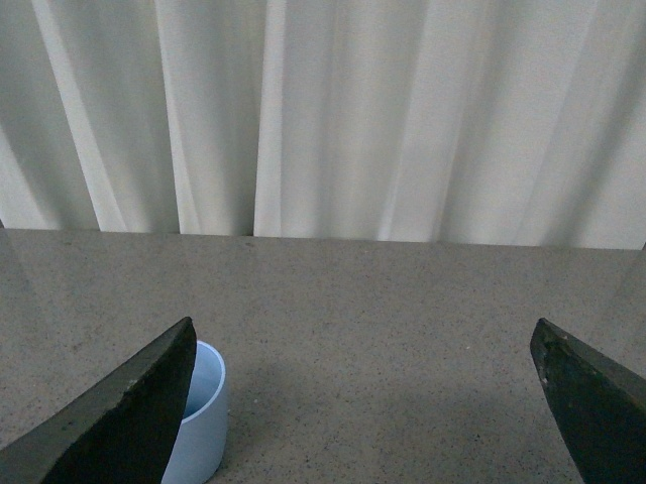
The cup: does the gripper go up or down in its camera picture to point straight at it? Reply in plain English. Looks like down.
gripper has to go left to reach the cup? yes
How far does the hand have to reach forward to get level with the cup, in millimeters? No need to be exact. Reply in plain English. About 98 millimeters.
